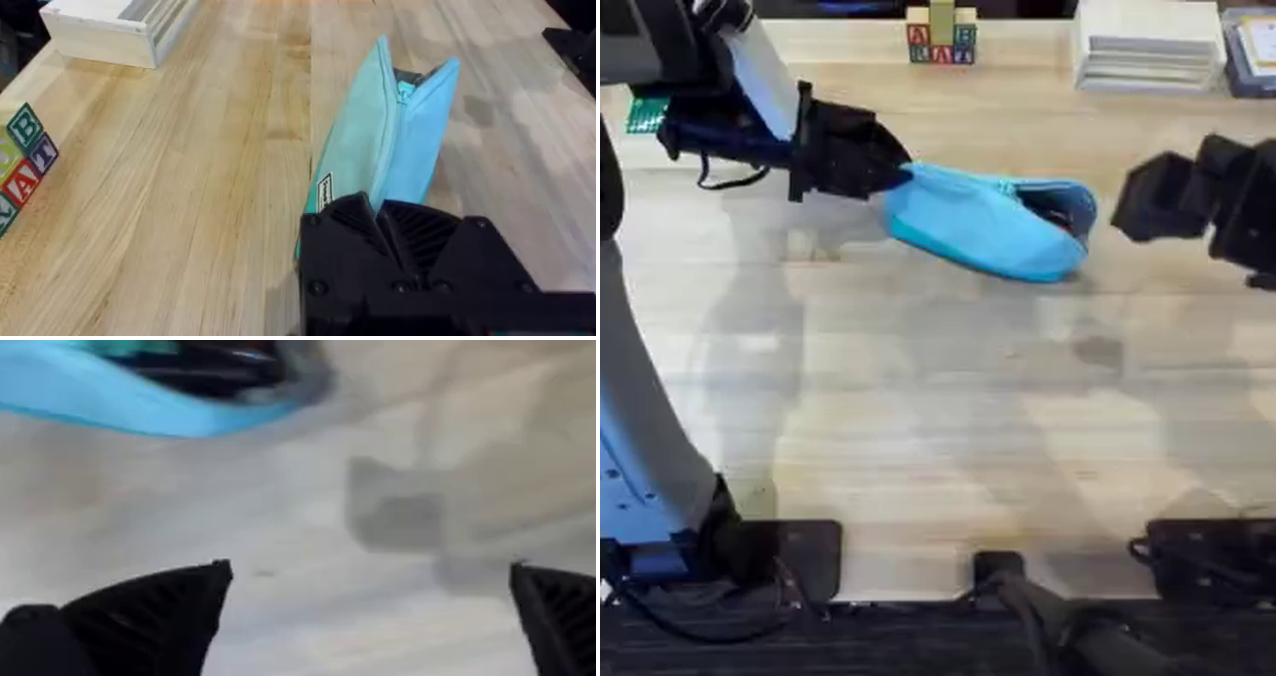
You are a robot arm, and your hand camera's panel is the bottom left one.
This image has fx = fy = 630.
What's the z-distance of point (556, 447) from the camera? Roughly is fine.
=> Approximately 0.35 m.
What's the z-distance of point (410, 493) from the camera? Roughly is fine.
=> Approximately 0.37 m.
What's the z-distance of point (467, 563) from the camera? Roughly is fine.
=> Approximately 0.37 m.
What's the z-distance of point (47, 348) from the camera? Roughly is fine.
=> Approximately 0.32 m.
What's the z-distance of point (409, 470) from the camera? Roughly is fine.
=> Approximately 0.37 m.
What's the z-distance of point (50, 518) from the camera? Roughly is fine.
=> Approximately 0.45 m.
